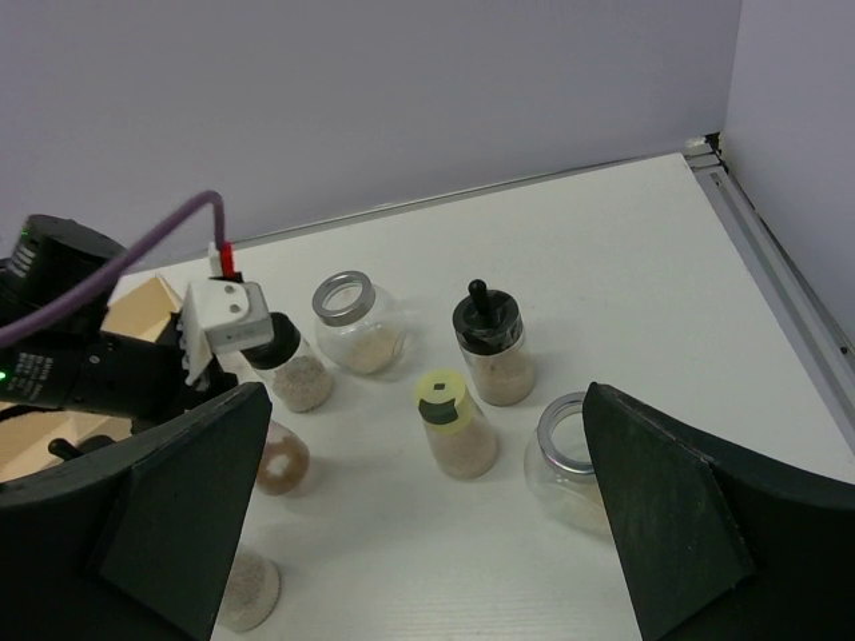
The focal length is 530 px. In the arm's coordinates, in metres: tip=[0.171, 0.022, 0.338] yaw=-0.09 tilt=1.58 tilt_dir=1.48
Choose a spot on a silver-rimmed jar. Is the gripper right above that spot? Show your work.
Silver-rimmed jar: pixel (361, 333)
Spot straight below the gripper: (552, 636)
Gap right in the image ≈ -0.152 m
Gap up in the image ≈ 0.279 m
Image right, in the arm's axes = (cos(yaw), sin(yaw)) = (cos(-0.09), sin(-0.09)) = (0.996, -0.090)
Image up, in the arm's axes = (-sin(yaw), cos(yaw)) = (0.090, 0.996)
Move = gap right × image right + gap up × image up = -0.152 × (0.996, -0.090) + 0.279 × (0.090, 0.996) = (-0.126, 0.292) m
Target = tip + move = (0.171, 0.022) + (-0.126, 0.292) = (0.045, 0.314) m
Length of the move = √((-0.126)² + 0.292²) = 0.318 m
Lined up (within 0.02 m)? 0.318 ≥ 0.02, so no
